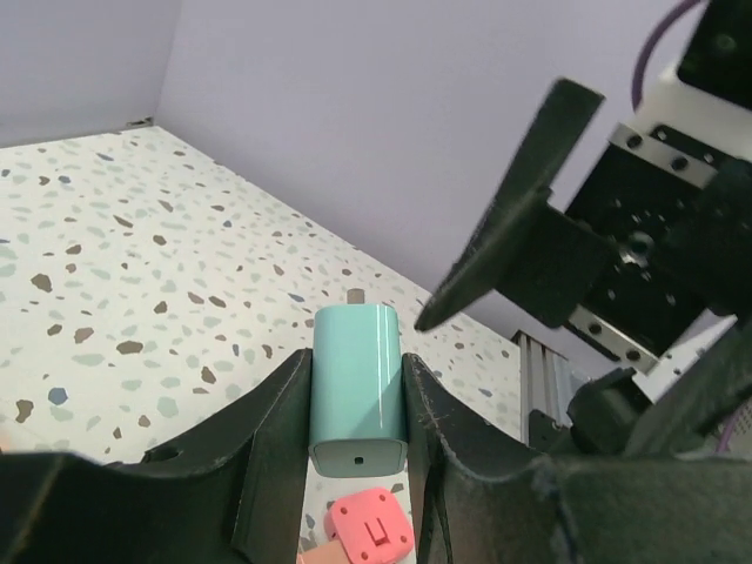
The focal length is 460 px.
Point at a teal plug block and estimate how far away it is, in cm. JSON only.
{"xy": [358, 435], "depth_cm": 12.0}
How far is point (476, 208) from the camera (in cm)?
72.0
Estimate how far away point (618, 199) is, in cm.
20.5
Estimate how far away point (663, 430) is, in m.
0.144
